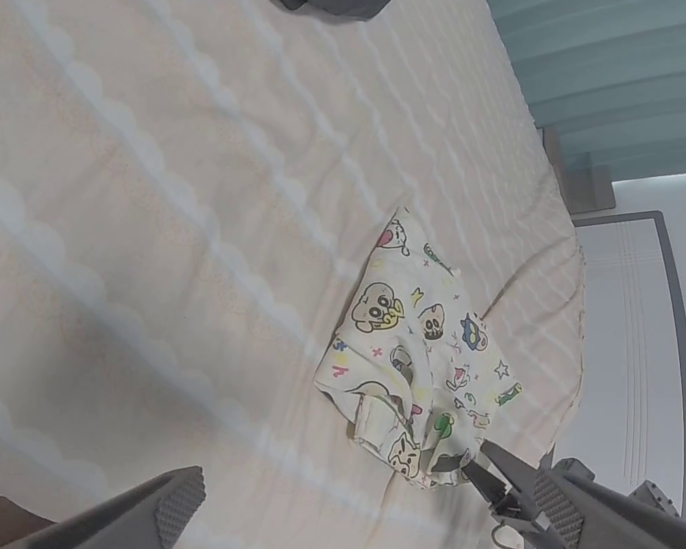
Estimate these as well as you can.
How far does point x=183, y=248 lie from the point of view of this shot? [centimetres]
20.3
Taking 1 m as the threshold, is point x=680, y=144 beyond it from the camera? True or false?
True.
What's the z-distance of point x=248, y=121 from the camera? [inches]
9.7
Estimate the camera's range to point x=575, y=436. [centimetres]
87.2
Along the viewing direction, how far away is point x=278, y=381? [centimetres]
24.3
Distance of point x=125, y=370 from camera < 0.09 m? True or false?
False.
